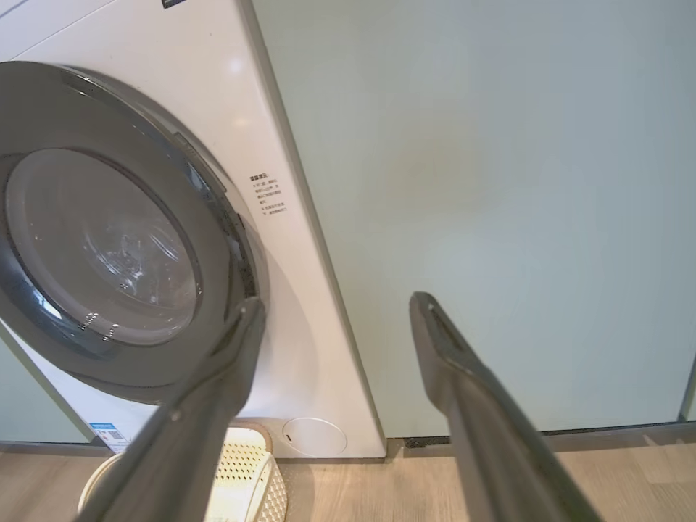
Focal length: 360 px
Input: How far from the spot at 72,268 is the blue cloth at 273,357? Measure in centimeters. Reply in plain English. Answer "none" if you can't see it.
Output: none
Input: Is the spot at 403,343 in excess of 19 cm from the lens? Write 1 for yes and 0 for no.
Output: 1
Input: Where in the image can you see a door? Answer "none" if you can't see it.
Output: 94,238
